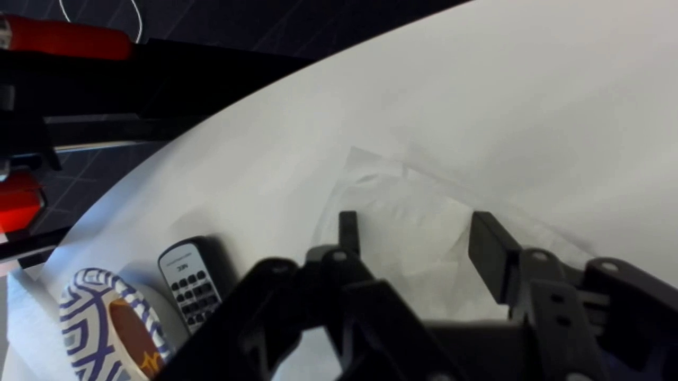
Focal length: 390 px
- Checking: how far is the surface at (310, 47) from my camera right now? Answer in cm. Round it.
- About 100cm
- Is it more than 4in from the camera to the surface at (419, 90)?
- Yes
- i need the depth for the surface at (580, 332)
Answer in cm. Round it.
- About 8cm
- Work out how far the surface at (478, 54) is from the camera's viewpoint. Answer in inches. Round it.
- About 7in
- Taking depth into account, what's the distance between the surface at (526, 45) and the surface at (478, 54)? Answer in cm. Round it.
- About 2cm
